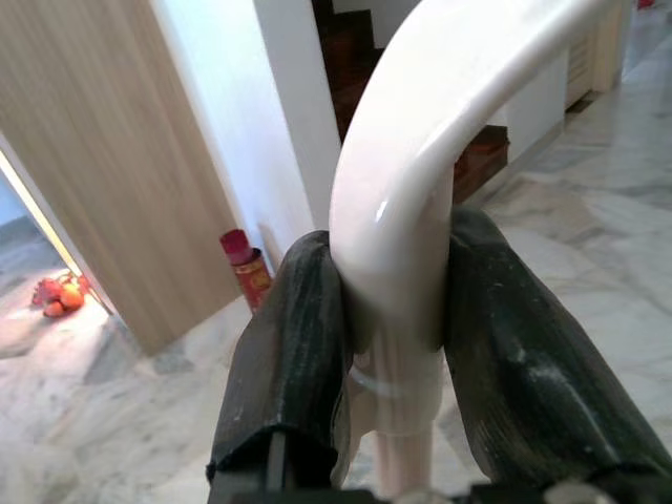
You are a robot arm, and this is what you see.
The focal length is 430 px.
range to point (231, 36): 36 in
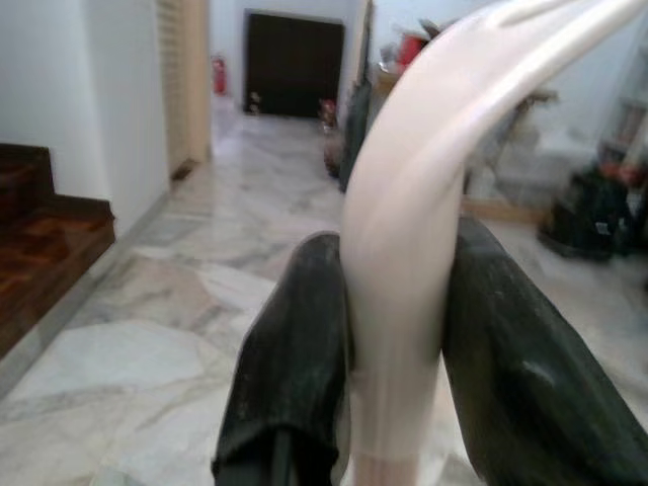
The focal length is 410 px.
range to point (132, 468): 32 in
